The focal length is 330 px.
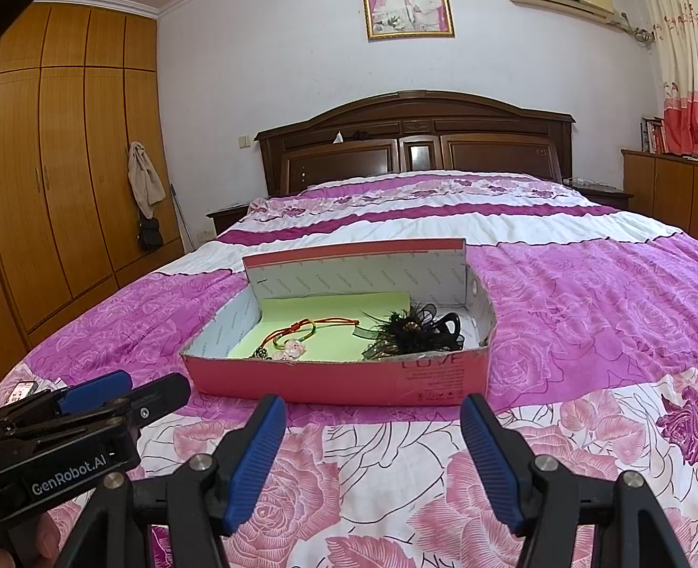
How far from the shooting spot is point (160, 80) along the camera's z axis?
192.7cm

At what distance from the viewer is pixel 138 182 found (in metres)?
1.856

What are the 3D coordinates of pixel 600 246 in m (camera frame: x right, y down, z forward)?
(0.486, -0.088, 0.492)

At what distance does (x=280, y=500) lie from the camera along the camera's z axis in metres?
0.172

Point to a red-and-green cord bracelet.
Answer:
[297, 335]

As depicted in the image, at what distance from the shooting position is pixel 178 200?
90.87 inches

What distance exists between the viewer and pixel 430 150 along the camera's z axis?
1784 mm

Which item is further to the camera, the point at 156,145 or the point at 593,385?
the point at 156,145

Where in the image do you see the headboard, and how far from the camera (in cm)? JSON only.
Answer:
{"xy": [413, 134], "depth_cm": 182.5}

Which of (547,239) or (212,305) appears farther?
(547,239)

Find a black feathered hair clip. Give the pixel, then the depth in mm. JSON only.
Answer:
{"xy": [418, 330], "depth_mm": 258}

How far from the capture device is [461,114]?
1.713 meters

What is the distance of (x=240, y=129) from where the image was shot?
2.025m

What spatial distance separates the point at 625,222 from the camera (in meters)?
0.660

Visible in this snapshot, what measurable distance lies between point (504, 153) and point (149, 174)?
2.380 m

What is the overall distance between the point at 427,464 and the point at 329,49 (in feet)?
7.457

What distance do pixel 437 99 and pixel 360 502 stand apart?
6.777 feet

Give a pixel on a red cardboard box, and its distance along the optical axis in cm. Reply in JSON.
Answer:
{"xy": [339, 380], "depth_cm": 23.1}

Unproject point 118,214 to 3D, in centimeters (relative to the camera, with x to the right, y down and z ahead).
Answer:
(-155.8, -50.4, 175.3)

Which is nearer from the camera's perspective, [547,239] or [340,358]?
[340,358]
